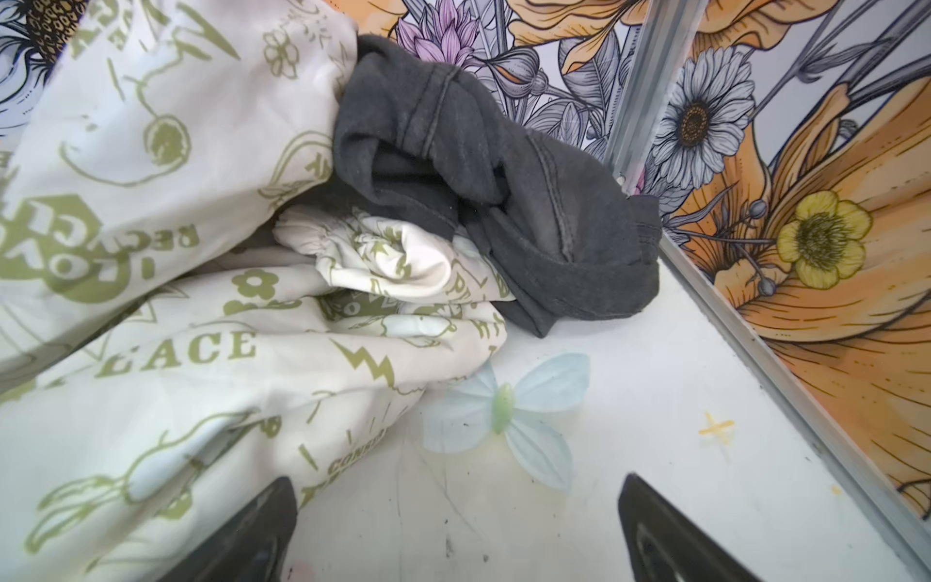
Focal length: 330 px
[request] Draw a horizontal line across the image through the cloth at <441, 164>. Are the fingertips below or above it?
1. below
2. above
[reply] 1.
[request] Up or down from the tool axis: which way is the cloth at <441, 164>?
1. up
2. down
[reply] 1.
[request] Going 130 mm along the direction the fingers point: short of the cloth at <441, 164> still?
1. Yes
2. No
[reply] 2.
